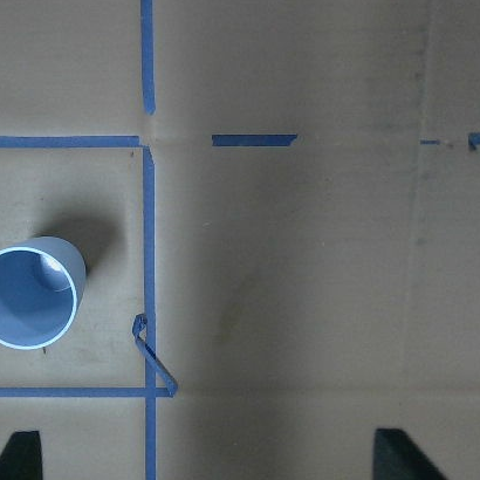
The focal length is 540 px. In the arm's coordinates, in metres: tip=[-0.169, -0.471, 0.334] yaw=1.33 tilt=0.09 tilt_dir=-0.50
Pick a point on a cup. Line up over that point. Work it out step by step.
Cup: at (28, 286)
Going straight down, the gripper lands at: (190, 233)
Gap right in the image: about -0.146 m
Gap up in the image: about -0.043 m
Image right, in the arm's axes = (cos(yaw), sin(yaw)) = (cos(1.33), sin(1.33)) = (0.238, 0.971)
Image up, in the arm's axes = (-sin(yaw), cos(yaw)) = (-0.971, 0.238)
Move = gap right * image right + gap up * image up = -0.146 * (0.238, 0.971) + (-0.043) * (-0.971, 0.238) = (0.007, -0.152) m
Target = tip + move = (-0.169, -0.471) + (0.007, -0.152) = (-0.162, -0.623) m
Distance to move = sqrt(0.007^2 + (-0.152)^2) = 0.152 m
Lined up to begin with (within 0.02 m)? 0.152 >= 0.02, so no
